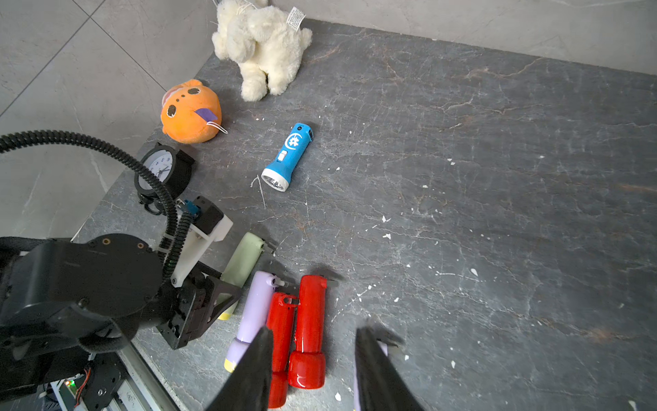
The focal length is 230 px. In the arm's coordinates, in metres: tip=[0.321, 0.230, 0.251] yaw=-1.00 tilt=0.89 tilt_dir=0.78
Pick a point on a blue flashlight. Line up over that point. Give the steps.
Blue flashlight: pixel (277, 174)
Spot straight below the gripper: (362, 319)
Error right in the picture ≈ -0.116 m
Error up in the picture ≈ 0.195 m
Picture right, in the arm's axes = (cos(yaw), sin(yaw)) = (cos(-1.00), sin(-1.00)) = (0.540, -0.841)
Picture up, in the arm's axes = (-sin(yaw), cos(yaw)) = (0.841, 0.540)
Move = error right · picture right + error up · picture up = -0.116 · (0.540, -0.841) + 0.195 · (0.841, 0.540) = (0.101, 0.203) m
Goal = tip + move = (0.321, 0.230) + (0.101, 0.203) = (0.422, 0.433) m
Length of the move = √(0.101² + 0.203²) = 0.227 m
Already lined up (within 0.02 m)? 0.227 ≥ 0.02, so no
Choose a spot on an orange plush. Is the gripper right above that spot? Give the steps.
Orange plush: pixel (190, 116)
Spot straight below the gripper: (362, 319)
Error right in the picture ≈ -0.282 m
Error up in the picture ≈ 0.312 m
Picture right, in the arm's axes = (cos(yaw), sin(yaw)) = (cos(-1.00), sin(-1.00)) = (0.540, -0.841)
Picture up, in the arm's axes = (-sin(yaw), cos(yaw)) = (0.841, 0.540)
Move = error right · picture right + error up · picture up = -0.282 · (0.540, -0.841) + 0.312 · (0.841, 0.540) = (0.110, 0.406) m
Goal = tip + move = (0.321, 0.230) + (0.110, 0.406) = (0.431, 0.636) m
Length of the move = √(0.110² + 0.406²) = 0.421 m
Lined up (within 0.02 m)? 0.421 ≥ 0.02, so no
